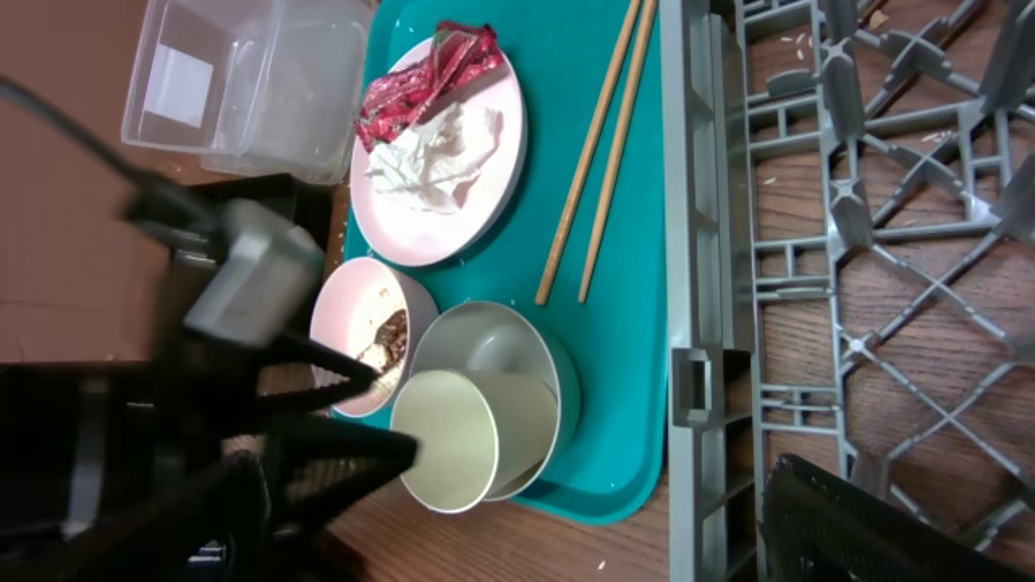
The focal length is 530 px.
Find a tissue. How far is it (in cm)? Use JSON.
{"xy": [426, 167], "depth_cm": 38.4}
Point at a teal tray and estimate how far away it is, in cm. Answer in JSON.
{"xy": [558, 33], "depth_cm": 37.1}
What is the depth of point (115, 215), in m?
0.802
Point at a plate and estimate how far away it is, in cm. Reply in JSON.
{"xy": [414, 236], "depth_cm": 42.5}
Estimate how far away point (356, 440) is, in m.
0.208
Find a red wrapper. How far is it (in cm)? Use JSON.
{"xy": [464, 55], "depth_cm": 37.8}
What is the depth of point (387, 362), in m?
0.410
